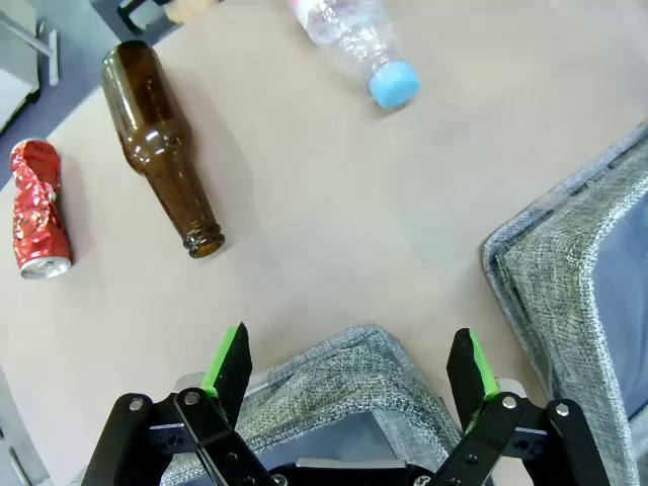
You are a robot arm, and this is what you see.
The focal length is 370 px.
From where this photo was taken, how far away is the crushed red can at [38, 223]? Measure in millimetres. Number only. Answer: 248
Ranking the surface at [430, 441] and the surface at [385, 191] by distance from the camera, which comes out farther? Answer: surface at [385, 191]
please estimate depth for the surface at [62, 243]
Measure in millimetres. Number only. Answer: 264
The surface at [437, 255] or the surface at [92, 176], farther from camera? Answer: surface at [92, 176]
